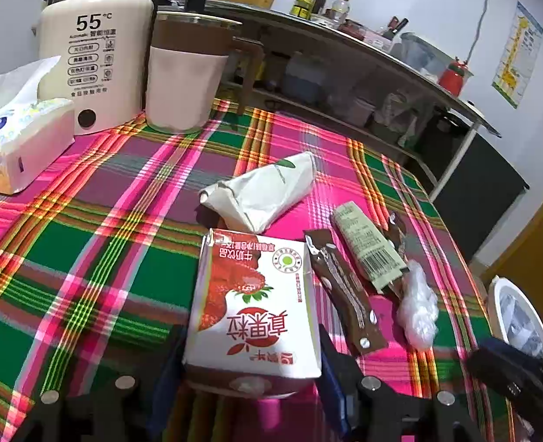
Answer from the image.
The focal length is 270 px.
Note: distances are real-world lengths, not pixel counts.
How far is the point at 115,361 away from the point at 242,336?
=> 64 mm
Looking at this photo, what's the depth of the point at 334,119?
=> 1045 mm
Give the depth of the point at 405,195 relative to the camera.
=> 345 mm
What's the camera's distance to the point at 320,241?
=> 187 mm
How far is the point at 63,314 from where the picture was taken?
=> 99 mm
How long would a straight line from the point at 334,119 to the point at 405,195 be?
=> 802 mm
